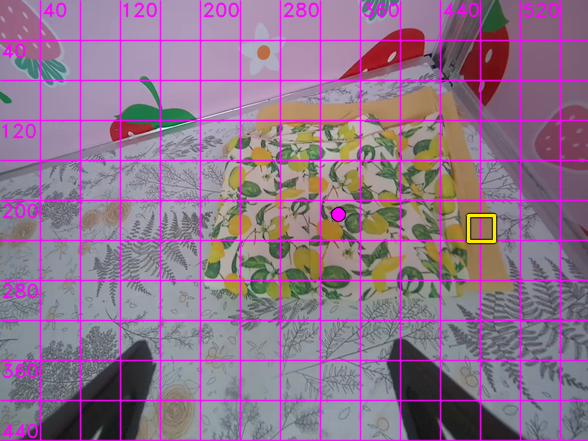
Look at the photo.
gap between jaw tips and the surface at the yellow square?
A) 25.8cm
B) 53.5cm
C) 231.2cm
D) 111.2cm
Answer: A
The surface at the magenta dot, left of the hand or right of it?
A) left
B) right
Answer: B
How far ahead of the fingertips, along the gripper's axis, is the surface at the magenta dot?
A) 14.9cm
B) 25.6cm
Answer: A
